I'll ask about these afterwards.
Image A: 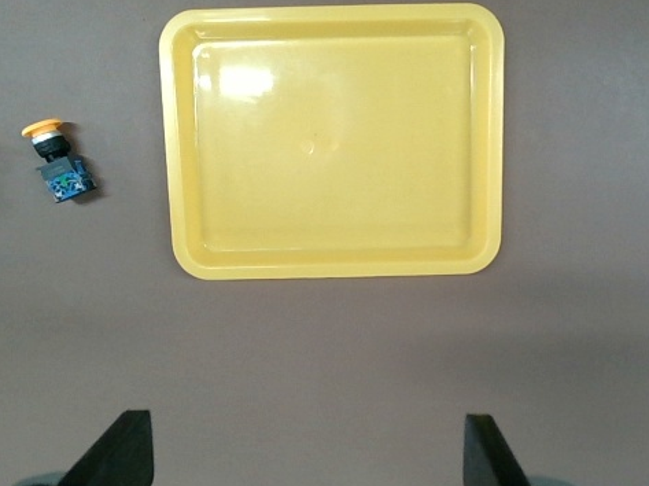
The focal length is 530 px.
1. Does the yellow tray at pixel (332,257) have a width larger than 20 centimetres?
Yes.
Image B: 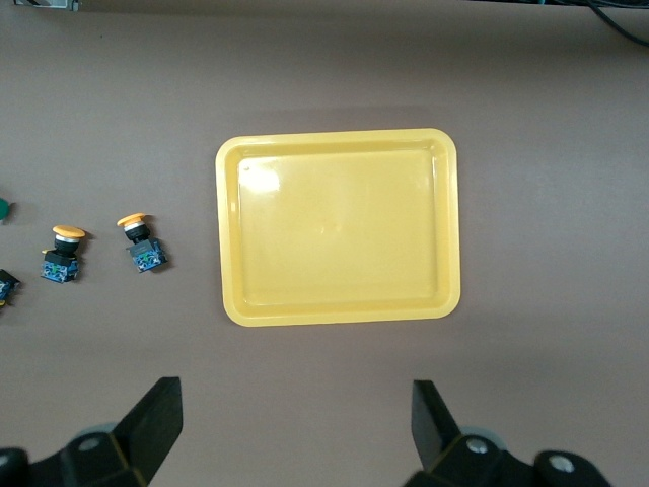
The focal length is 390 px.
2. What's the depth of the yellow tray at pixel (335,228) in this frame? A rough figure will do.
About 57 centimetres.
